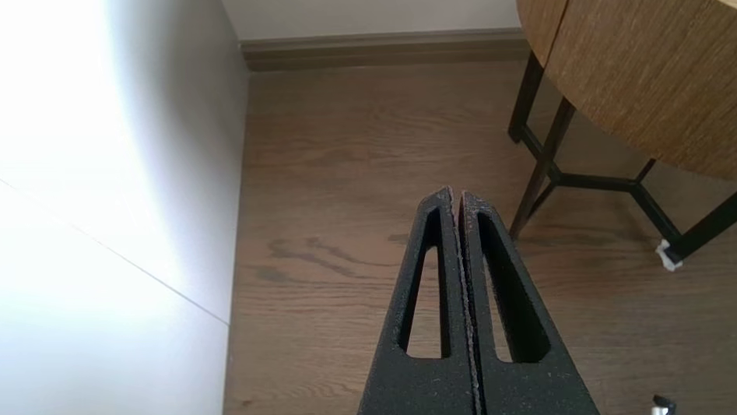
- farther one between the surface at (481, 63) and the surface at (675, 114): The surface at (481, 63)
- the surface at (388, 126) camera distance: 91.8 cm
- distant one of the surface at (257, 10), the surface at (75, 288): The surface at (257, 10)
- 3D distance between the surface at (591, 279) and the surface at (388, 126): 43.6 cm
